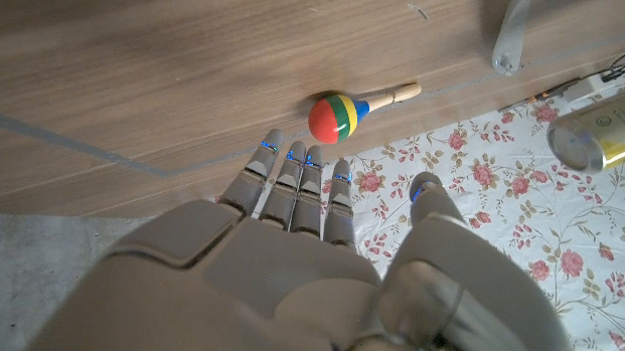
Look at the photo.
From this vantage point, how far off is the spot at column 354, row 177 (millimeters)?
663mm
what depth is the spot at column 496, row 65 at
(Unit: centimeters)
35.3cm
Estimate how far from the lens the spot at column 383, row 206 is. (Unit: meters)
0.645m
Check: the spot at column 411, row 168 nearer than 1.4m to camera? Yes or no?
yes
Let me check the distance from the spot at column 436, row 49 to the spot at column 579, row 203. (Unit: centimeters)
73.3cm
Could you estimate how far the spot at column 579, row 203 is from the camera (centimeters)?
61.8cm
